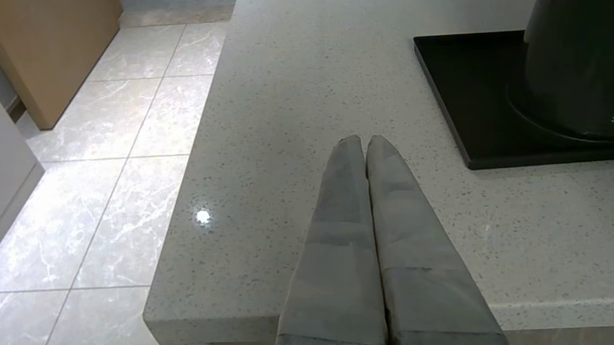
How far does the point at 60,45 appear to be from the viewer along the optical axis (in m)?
2.115

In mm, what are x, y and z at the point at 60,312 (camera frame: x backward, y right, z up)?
(-1310, -713, -406)

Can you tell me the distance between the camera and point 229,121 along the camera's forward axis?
19.61 inches

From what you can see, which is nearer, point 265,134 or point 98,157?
point 265,134

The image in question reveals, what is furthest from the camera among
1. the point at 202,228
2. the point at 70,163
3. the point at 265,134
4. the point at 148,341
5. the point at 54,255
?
the point at 70,163

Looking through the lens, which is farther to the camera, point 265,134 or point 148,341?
point 148,341

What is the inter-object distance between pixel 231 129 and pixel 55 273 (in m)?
1.216

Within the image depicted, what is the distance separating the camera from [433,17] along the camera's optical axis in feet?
2.183

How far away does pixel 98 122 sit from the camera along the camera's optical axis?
2.020m

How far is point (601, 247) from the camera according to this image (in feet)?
1.141

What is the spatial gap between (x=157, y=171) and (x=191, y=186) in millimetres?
1396

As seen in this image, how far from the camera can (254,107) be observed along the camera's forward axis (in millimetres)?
517

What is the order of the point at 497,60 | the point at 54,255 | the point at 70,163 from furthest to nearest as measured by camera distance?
the point at 70,163
the point at 54,255
the point at 497,60

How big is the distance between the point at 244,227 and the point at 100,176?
1.537 meters

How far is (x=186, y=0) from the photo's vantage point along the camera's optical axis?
122.34 inches

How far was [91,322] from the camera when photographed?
1.279 m

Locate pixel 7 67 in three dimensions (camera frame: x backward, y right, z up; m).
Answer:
(-1.768, -1.162, 0.410)

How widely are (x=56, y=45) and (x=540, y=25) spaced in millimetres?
2215

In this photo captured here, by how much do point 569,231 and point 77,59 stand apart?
241.9 centimetres

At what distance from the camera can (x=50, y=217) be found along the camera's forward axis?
158.6 centimetres

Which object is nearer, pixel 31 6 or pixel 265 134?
pixel 265 134

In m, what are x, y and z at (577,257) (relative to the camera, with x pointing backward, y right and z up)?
(-0.343, 0.214, -0.067)

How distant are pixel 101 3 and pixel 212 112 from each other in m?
2.495
